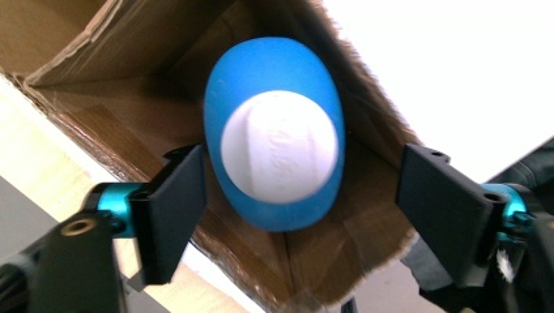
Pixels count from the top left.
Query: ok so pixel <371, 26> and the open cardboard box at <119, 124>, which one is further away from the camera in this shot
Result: pixel <371, 26>
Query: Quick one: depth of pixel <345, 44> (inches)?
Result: 3.9 in
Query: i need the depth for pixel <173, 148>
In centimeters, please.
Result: 15.3 cm
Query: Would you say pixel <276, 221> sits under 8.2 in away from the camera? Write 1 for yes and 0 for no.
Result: 1
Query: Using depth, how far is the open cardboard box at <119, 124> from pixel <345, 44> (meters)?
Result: 0.102 m
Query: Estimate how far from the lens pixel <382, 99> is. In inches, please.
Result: 4.2 in
